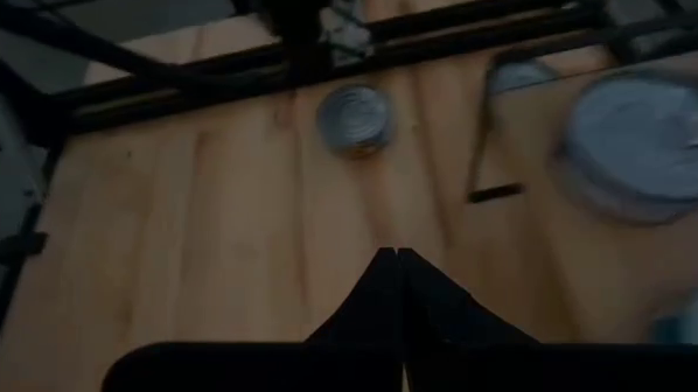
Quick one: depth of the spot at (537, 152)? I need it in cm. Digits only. 23.6
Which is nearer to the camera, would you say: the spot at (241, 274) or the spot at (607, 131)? spot at (607, 131)
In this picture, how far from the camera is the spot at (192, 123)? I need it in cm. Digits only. 51.3
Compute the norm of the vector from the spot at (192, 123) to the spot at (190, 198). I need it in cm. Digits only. 12.2
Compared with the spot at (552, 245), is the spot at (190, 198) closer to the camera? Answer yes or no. No.
